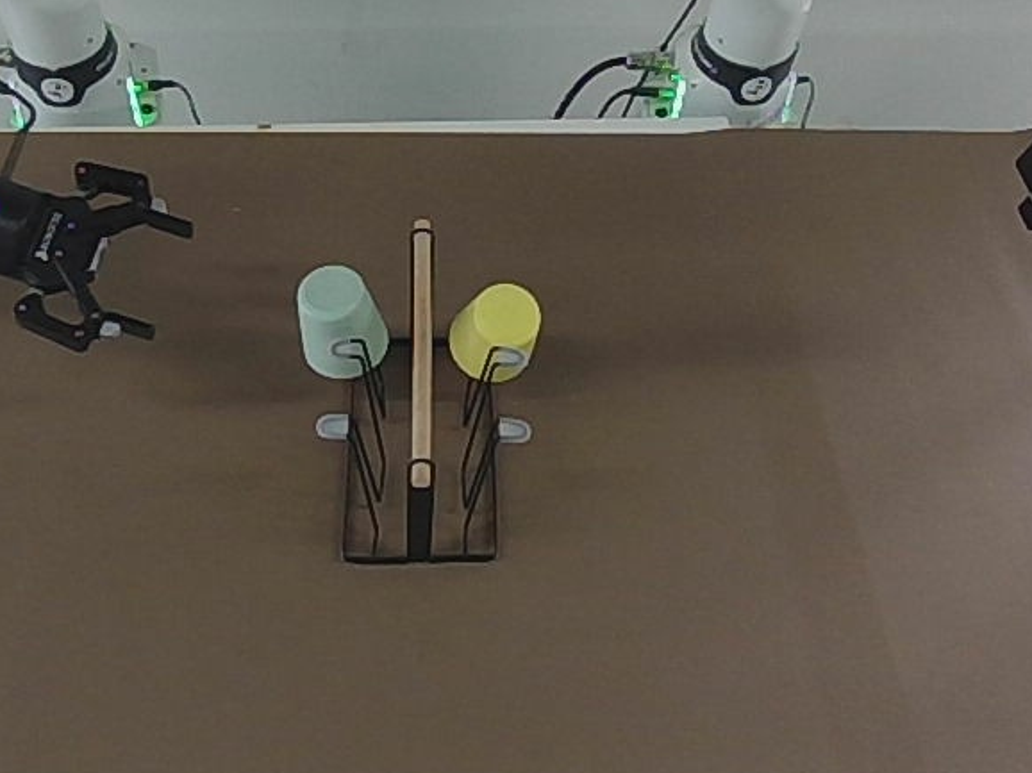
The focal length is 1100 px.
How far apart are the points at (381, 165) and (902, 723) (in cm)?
74.2
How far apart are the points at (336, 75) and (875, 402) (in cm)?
122.7
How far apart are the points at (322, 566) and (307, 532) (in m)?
0.034
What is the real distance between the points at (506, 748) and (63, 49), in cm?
89.0
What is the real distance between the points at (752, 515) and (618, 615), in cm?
16.0
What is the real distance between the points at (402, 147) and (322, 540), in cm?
49.1
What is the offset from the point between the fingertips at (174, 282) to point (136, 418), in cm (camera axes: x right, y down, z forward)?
-6.5, 11.9, 13.8
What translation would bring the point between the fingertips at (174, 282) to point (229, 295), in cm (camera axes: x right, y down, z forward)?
0.7, 0.0, 22.3
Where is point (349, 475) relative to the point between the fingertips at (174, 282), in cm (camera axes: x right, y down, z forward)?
13.5, 16.8, 10.6
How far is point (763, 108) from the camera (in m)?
1.348
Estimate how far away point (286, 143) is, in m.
1.238
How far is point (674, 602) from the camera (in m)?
0.925
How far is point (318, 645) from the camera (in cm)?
90.0
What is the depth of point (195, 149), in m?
1.230
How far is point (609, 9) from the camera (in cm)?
187.5
